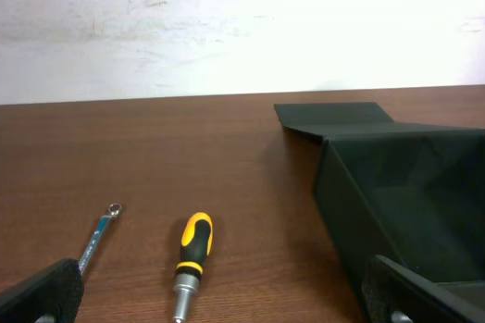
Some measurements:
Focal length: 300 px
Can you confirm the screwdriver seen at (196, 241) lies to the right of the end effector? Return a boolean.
False

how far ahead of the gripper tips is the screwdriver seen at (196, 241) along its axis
0.157 m more.

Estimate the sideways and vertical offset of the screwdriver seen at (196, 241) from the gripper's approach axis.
Move the gripper 0.026 m left and 0.119 m down.

